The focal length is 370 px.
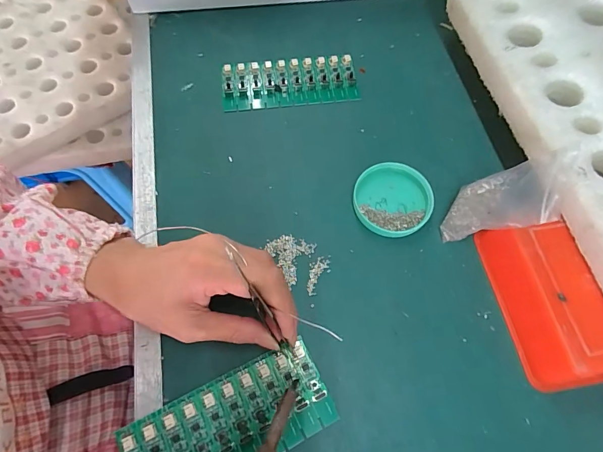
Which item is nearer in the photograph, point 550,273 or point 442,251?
point 550,273

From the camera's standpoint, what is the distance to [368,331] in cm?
28.2

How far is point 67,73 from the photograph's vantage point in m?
0.605

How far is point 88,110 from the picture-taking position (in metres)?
0.574

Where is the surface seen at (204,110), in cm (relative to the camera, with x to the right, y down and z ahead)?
(-9.8, -11.6, 36.7)

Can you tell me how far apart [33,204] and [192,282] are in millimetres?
134

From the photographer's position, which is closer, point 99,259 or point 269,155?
point 99,259

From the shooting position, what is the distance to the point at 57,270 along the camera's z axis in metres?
0.245

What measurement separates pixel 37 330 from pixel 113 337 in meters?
0.072

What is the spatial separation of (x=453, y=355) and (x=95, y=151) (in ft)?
1.926

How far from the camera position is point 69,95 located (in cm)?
57.9

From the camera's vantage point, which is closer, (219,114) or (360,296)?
(360,296)

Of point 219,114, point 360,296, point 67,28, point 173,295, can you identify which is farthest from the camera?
point 67,28

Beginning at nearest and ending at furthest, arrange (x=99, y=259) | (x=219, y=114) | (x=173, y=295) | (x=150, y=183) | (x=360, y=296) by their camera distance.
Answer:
1. (x=173, y=295)
2. (x=99, y=259)
3. (x=360, y=296)
4. (x=150, y=183)
5. (x=219, y=114)

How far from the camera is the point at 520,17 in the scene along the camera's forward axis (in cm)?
32.8

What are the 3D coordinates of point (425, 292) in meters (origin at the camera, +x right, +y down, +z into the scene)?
(0.100, 0.054, 0.295)

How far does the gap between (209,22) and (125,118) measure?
273 mm

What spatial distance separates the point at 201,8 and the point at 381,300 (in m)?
0.375

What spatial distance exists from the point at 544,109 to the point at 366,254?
17.9 cm

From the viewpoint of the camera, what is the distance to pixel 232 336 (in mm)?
240

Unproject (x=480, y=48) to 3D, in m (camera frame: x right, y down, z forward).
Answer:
(0.161, -0.160, 0.328)

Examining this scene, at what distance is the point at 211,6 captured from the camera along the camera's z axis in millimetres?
416

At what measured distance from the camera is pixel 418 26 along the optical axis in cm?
41.4
